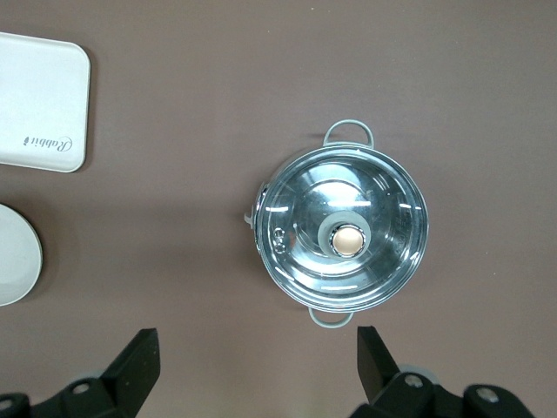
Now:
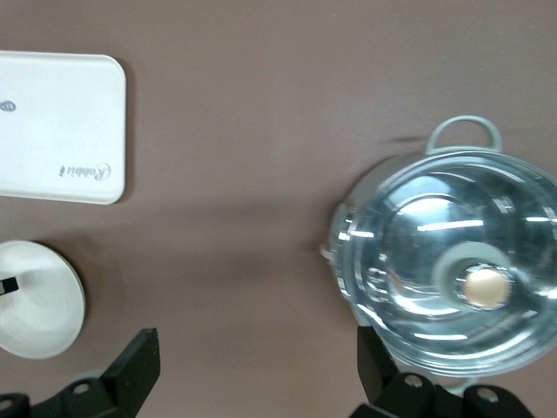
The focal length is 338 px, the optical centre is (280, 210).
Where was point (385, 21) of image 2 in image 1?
[307, 40]
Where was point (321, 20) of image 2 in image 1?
[258, 34]
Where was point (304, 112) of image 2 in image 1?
[240, 107]
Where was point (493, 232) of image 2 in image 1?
[378, 210]
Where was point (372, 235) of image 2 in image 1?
[286, 208]
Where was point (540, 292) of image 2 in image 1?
[401, 253]
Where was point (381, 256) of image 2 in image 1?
[294, 224]
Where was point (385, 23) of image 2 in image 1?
[307, 42]
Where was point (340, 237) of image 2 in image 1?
[257, 205]
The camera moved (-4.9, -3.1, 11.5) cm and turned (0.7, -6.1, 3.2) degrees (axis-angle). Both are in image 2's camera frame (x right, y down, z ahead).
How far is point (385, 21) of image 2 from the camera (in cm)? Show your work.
In image 1: (307, 40)
Lens distortion: small
Without the rotation = (307, 40) rotated by (-0.7, 6.1, -3.2) degrees = (334, 41)
Shift in x = 334 - 385 = -51 px
Pixels from centre = 334 - 280 = 54 px
Depth = (focal length * move right - pixels from centre * move ahead) / shift = (338 * (-4.9) - 54 * 11.5) / (-51) = (-1656.2 - 621) / (-51) = -2277.2 / (-51) = 44.7 cm
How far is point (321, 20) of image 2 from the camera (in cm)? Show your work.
In image 1: (258, 34)
Lens distortion: small
Without the rotation = (258, 34) rotated by (-0.7, 6.1, -3.2) degrees = (284, 40)
Shift in x = 284 - 321 = -37 px
Pixels from centre = 284 - 280 = 4 px
Depth = (focal length * move right - pixels from centre * move ahead) / shift = (338 * (-4.9) - 4 * 11.5) / (-37) = (-1656.2 - 46) / (-37) = -1702.2 / (-37) = 46.0 cm
